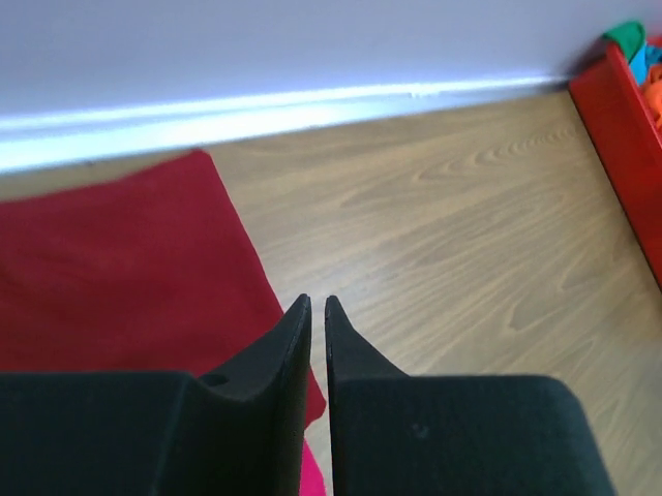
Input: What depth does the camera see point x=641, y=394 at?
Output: Roughly 48.8 cm
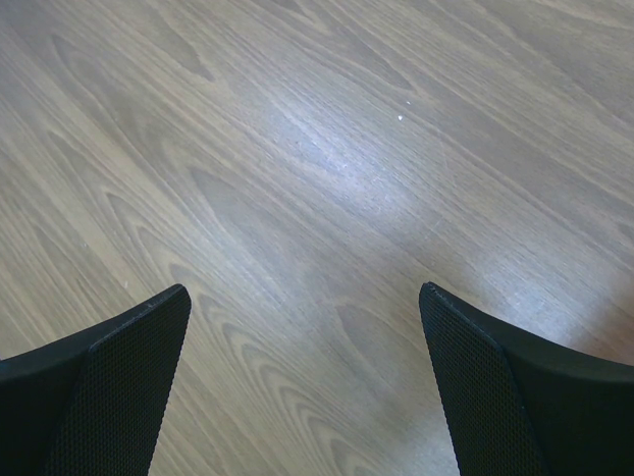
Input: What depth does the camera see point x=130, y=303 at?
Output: Roughly 31.7 cm
